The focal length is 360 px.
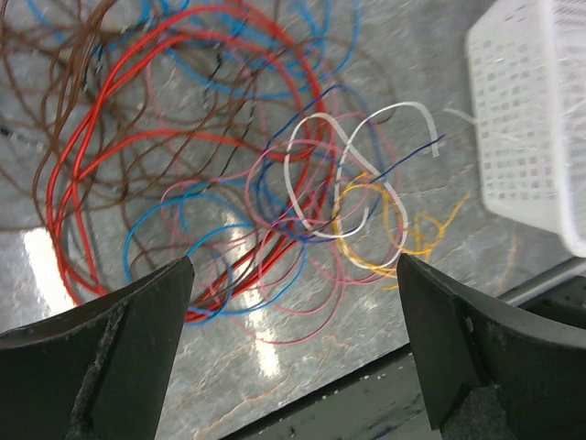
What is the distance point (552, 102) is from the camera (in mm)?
266

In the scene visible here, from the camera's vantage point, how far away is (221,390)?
0.893 ft

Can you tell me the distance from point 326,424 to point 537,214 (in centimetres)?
25.8

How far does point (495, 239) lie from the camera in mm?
396

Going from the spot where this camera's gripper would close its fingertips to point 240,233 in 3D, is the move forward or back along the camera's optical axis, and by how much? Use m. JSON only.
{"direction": "forward", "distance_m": 0.125}

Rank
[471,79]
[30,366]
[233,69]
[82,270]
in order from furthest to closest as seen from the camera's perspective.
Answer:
[471,79] → [233,69] → [82,270] → [30,366]

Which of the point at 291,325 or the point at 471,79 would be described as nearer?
the point at 291,325

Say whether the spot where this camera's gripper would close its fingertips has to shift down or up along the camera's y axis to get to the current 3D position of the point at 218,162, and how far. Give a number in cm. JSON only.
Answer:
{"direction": "up", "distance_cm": 6.2}

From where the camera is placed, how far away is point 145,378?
104mm

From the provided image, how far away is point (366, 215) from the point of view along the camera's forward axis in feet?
1.051

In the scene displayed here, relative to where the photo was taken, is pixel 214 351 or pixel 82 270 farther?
pixel 214 351

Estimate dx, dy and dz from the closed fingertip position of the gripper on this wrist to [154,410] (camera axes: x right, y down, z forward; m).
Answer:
(-0.043, 0.040, -0.040)

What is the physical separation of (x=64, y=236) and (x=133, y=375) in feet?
0.559

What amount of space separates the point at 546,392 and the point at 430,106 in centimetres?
33.7

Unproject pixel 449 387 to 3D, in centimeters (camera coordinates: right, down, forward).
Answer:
(4.2, 4.6, 9.9)

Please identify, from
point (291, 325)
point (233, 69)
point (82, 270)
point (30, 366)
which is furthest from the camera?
point (291, 325)

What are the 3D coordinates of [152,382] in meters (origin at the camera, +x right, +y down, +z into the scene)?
(-0.045, 0.049, 0.109)

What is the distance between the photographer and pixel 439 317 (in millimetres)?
106

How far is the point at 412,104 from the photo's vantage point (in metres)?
0.343

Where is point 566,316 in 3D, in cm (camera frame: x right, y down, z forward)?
(28.9, 10.3, 38.3)

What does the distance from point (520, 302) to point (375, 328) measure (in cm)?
20.0

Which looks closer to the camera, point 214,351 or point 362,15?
point 214,351

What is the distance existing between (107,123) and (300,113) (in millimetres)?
142

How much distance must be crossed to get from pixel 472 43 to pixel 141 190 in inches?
13.47

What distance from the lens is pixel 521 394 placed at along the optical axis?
0.067 metres

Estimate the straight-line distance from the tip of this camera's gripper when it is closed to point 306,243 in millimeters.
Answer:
150

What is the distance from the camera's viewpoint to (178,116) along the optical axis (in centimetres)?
25.3
